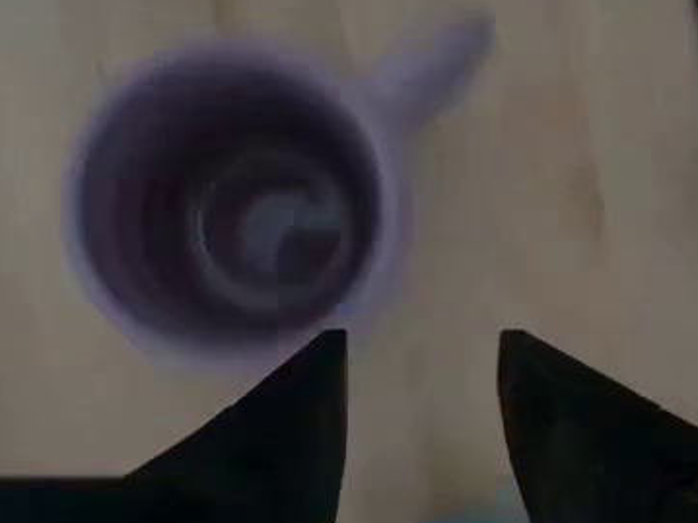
which direction should the robot hand go, and how much, to face the purple mug at (236, 209) straight on
Answer: 5.5 cm to the left, 0.0 cm up
How much does the wrist need to advance for the fingertips to be even with the purple mug at (236, 209)?
Answer: ~9.9 cm
